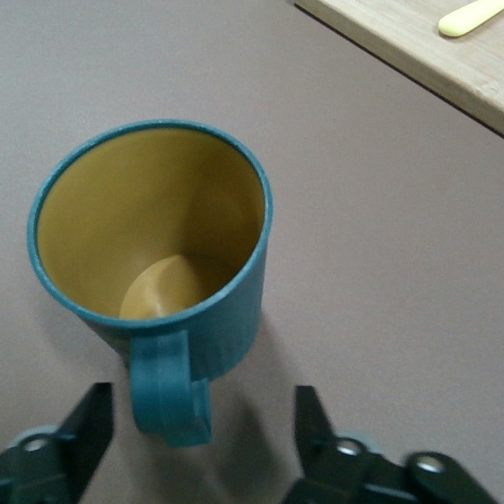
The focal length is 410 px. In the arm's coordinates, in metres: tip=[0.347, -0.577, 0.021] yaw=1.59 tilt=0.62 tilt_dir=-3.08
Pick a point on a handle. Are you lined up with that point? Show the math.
Handle: pixel (168, 395)
Spot straight below the gripper: (203, 415)
Gap right in the image ≈ -0.005 m
Gap up in the image ≈ -0.004 m
Image right, in the arm's axes = (cos(yaw), sin(yaw)) = (cos(1.59), sin(1.59)) = (-0.019, 1.000)
Image up, in the arm's axes = (-sin(yaw), cos(yaw)) = (-1.000, -0.019)
Move = gap right · image right + gap up · image up = -0.005 · (-0.019, 1.000) + (-0.004) · (-1.000, -0.019) = (0.004, -0.005) m
Goal = tip + move = (0.347, -0.577) + (0.004, -0.005) = (0.351, -0.582) m
Length of the move = √(0.004² + (-0.005)²) = 0.006 m
Lined up (within 0.02 m)? 0.006 < 0.02, so yes
